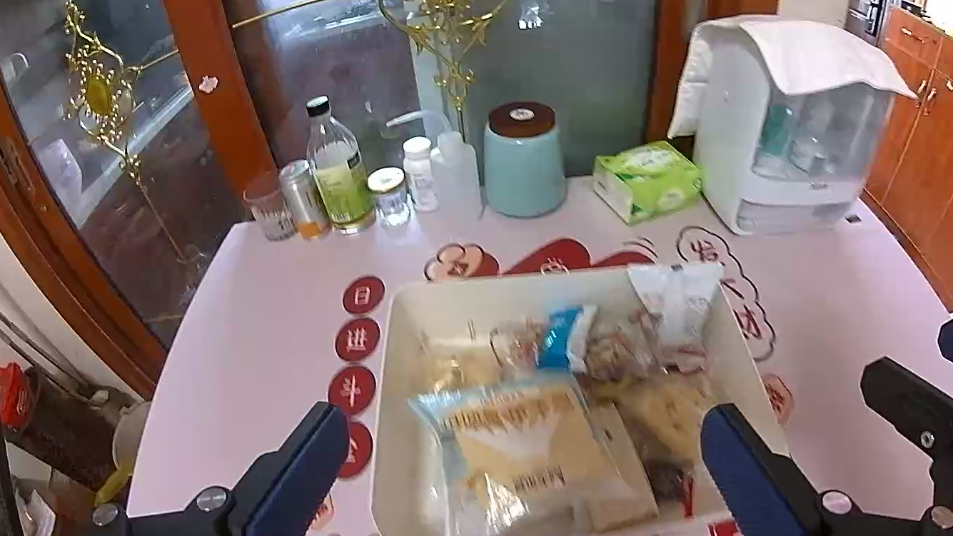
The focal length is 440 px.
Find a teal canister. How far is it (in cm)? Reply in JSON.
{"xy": [523, 166], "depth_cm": 54.3}
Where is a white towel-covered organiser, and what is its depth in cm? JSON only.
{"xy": [787, 138], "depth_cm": 46.0}
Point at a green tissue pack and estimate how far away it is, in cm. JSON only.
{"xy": [648, 180], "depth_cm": 55.5}
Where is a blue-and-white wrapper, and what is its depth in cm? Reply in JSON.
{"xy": [562, 334], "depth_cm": 40.0}
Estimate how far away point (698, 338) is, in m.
0.385
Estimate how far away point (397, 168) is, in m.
0.644
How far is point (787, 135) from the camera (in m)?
0.457
